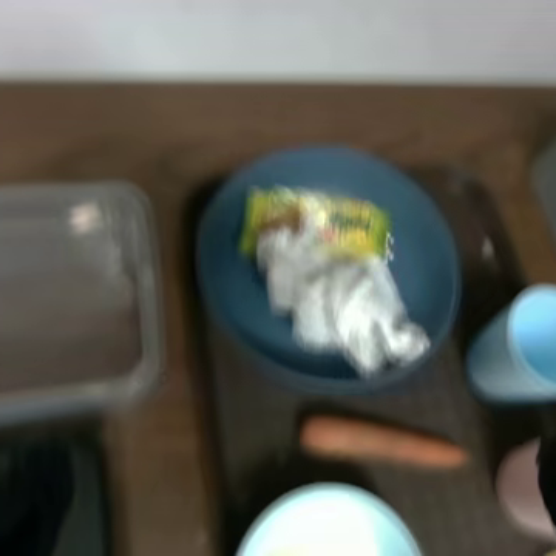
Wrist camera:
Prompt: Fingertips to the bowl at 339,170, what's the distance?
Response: 35.9 centimeters, roughly.

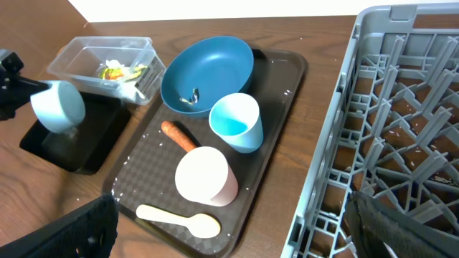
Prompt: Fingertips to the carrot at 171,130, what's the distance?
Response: 37.3 centimeters, roughly.

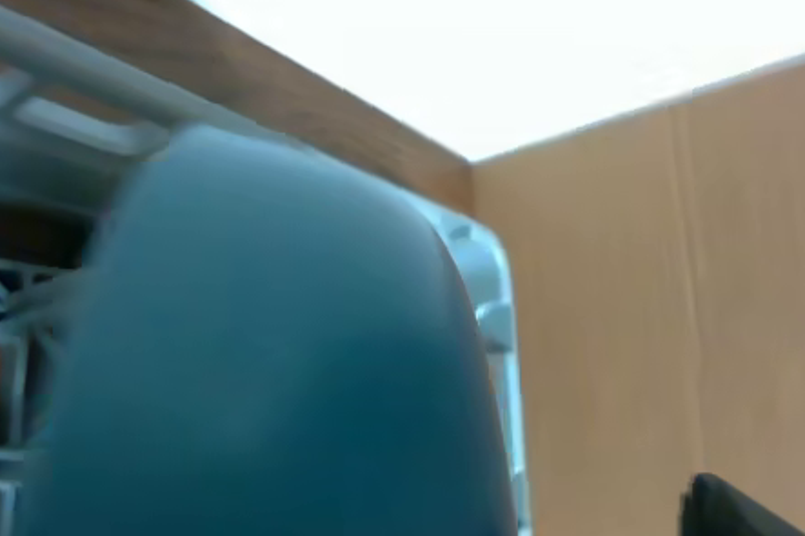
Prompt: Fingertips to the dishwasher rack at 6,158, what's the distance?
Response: 18.2 centimeters, roughly.

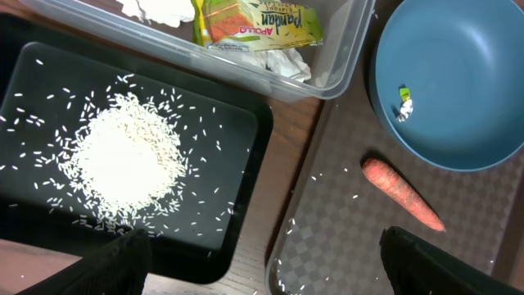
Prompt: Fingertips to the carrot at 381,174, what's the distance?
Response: 23.2 centimeters, roughly.

